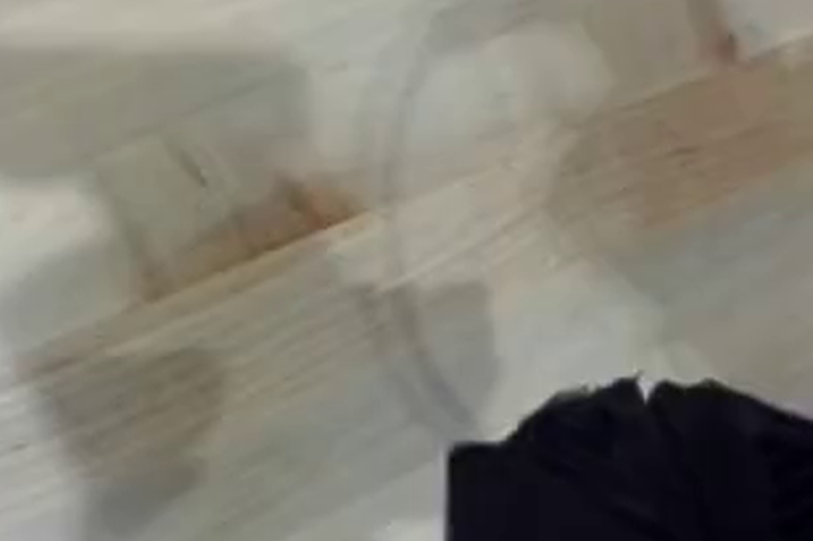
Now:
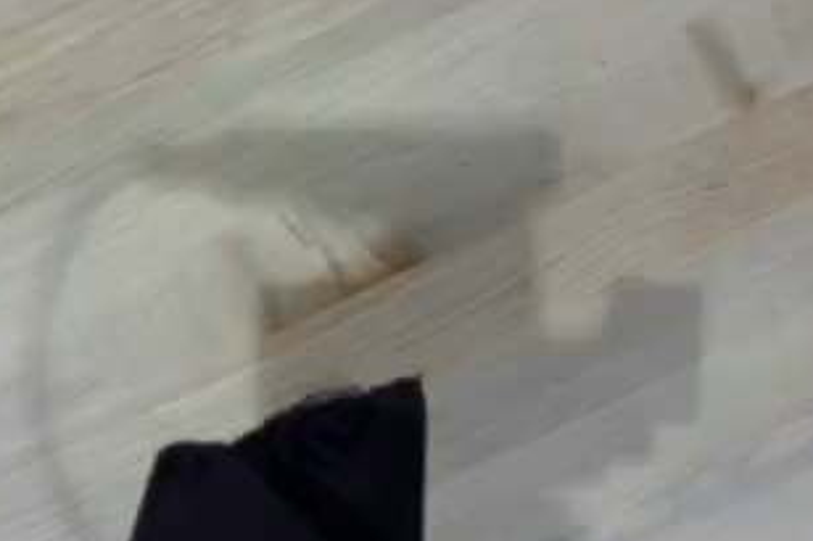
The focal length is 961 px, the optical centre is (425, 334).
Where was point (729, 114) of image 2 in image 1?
[707, 68]
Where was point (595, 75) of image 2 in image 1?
[570, 0]
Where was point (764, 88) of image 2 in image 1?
[744, 42]
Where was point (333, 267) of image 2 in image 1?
[236, 215]
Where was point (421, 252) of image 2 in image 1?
[348, 205]
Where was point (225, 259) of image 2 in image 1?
[84, 195]
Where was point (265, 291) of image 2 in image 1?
[138, 239]
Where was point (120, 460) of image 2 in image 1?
out of view
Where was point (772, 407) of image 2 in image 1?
hidden
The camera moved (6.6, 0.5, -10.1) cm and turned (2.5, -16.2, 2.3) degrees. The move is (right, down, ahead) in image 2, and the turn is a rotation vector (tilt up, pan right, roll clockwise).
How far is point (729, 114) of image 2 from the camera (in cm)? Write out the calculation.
Same point in image 1: (707, 68)
Lens distortion: small
With the camera's turn undone = (707, 68) rotated by (-2.5, 16.2, -2.3) degrees = (1020, 62)
Shift in x = 1020 - 729 = 291 px
Pixels from centre = 1020 - 425 = 595 px
Depth = (focal length · move right - pixels from centre · move ahead) / shift = (961 · 6.6 - 595 · (-10.1)) / 291 = (6342.6 - (-6009.5)) / 291 = 12352.1 / 291 = 42.4 cm
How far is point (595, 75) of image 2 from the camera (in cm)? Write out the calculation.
Same point in image 1: (570, 0)
Lens distortion: small
With the camera's turn undone = (570, 0) rotated by (-2.5, 16.2, -2.3) degrees = (850, 9)
Shift in x = 850 - 595 = 255 px
Pixels from centre = 850 - 425 = 425 px
Depth = (focal length · move right - pixels from centre · move ahead) / shift = (961 · 6.6 - 425 · (-10.1)) / 255 = (6342.6 - (-4292.5)) / 255 = 10635.1 / 255 = 41.7 cm
